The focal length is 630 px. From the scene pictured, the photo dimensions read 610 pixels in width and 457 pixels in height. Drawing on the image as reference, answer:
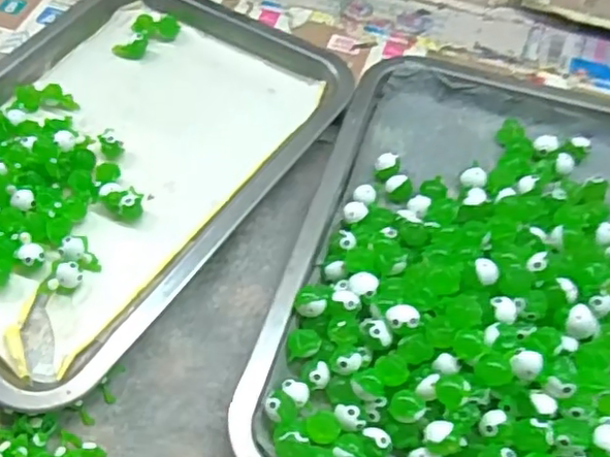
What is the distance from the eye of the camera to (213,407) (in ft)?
1.03

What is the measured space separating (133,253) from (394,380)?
16.1 cm

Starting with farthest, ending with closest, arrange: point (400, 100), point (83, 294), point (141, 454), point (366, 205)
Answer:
point (400, 100) → point (366, 205) → point (83, 294) → point (141, 454)

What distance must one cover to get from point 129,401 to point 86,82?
239 mm

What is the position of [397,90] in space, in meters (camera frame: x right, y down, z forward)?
(0.057, -0.091, 0.456)

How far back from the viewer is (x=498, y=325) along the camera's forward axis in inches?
12.83

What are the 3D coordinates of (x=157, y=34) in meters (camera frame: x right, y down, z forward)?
(-0.112, -0.144, 0.471)

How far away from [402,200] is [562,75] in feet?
0.56

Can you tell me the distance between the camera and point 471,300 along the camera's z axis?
1.082 feet

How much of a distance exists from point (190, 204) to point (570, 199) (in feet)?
0.73

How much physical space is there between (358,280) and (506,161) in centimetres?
14.1

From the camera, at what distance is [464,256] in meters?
0.36

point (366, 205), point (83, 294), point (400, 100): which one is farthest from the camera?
point (400, 100)

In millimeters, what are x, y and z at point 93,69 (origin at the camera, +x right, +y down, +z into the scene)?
(-153, -114, 442)

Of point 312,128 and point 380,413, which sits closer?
point 380,413

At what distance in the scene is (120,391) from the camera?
1.021 ft

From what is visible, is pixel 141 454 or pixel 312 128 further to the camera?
pixel 312 128

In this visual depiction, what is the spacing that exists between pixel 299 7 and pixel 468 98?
0.15 metres

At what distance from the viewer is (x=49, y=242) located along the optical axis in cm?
34.8

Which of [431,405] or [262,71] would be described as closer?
[431,405]

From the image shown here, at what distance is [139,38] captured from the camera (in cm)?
45.0

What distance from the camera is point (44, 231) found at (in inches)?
13.62

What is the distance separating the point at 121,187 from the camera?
374 mm
